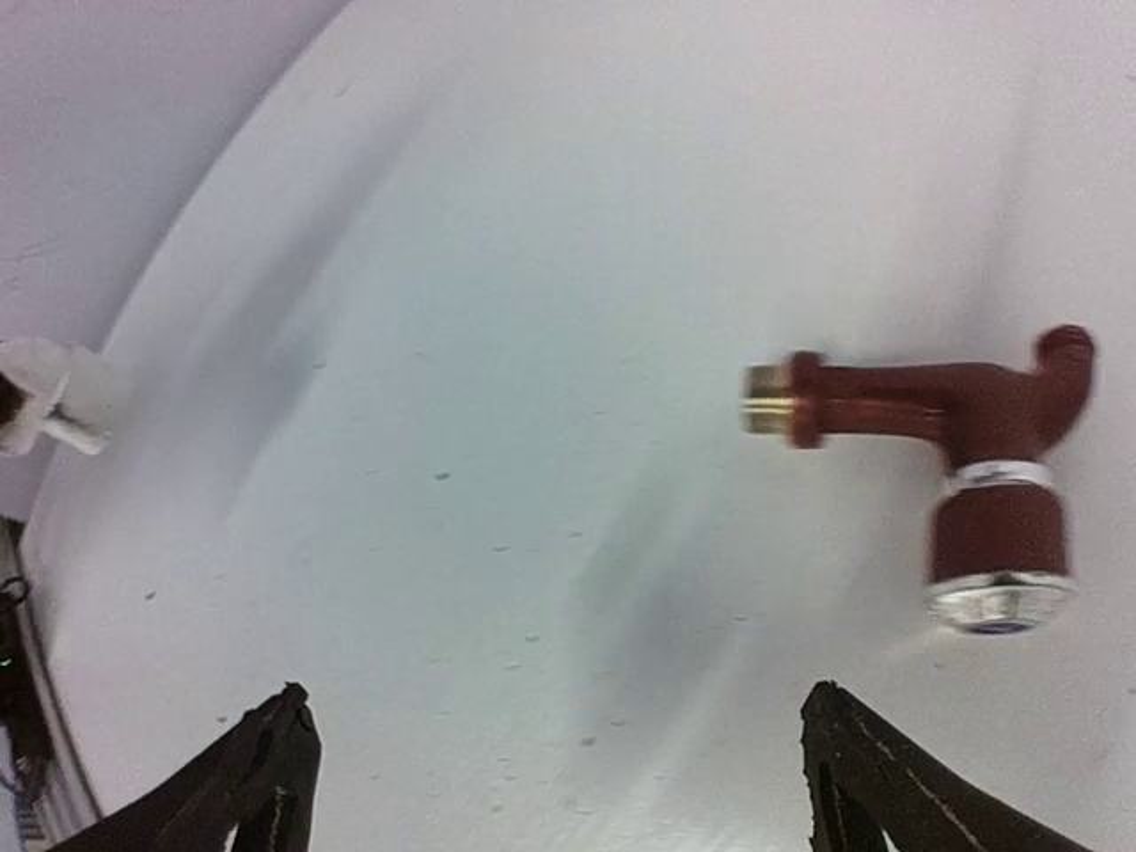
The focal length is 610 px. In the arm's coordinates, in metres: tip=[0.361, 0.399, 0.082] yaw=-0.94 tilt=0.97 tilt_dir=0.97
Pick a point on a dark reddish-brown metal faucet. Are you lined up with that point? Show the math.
Dark reddish-brown metal faucet: pixel (1000, 577)
Going straight down, the gripper lands at: (685, 710)
Error right in the image ~ 0.083 m
Error up in the image ~ 0.021 m
Image right, in the arm's axes = (cos(yaw), sin(yaw)) = (cos(-0.94), sin(-0.94)) = (0.590, -0.808)
Image up, in the arm's axes = (-sin(yaw), cos(yaw)) = (0.808, 0.590)
Move = error right * image right + error up * image up = 0.083 * (0.590, -0.808) + 0.021 * (0.808, 0.590) = (0.066, -0.055) m
Target = tip + move = (0.361, 0.399) + (0.066, -0.055) = (0.427, 0.344) m
Length of the move = sqrt(0.066**2 + (-0.055)**2) = 0.086 m
Lined up (within 0.02 m)? 0.086 >= 0.02, so no
